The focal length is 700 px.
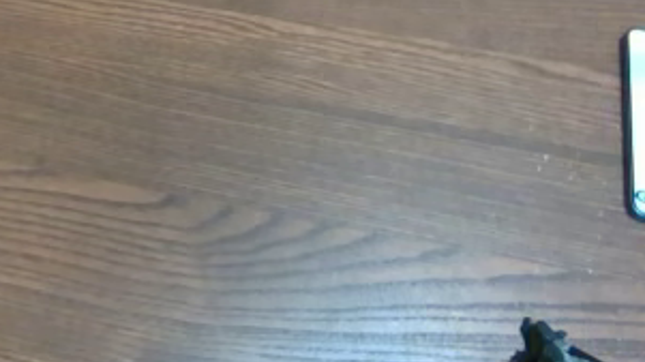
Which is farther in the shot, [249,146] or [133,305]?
[249,146]

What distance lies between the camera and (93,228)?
1.410ft

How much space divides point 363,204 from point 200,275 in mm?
116

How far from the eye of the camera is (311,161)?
47.5cm

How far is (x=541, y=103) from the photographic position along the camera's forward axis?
1.728 ft

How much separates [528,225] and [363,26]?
184 mm

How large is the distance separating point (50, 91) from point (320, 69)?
19.6 cm

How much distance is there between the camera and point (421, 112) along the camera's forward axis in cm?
50.7

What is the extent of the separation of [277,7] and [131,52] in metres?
0.12

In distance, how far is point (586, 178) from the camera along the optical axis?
0.50m

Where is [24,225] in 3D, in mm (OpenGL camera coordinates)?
(-189, -30, -422)

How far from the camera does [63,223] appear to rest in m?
0.43

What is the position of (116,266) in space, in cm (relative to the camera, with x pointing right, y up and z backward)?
(-12.7, -5.4, -42.1)

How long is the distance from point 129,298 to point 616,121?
0.36 metres

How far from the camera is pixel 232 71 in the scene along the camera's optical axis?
1.636 feet

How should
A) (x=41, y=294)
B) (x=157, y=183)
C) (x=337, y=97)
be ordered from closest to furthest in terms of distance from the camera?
(x=41, y=294), (x=157, y=183), (x=337, y=97)

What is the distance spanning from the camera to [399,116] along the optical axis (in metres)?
0.50

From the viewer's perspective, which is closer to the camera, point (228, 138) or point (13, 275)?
point (13, 275)

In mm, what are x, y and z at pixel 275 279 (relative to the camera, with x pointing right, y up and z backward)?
(-30, -60, -435)

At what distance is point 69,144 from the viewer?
45.2 cm

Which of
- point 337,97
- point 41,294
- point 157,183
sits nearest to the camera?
point 41,294

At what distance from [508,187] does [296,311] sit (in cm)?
16.7
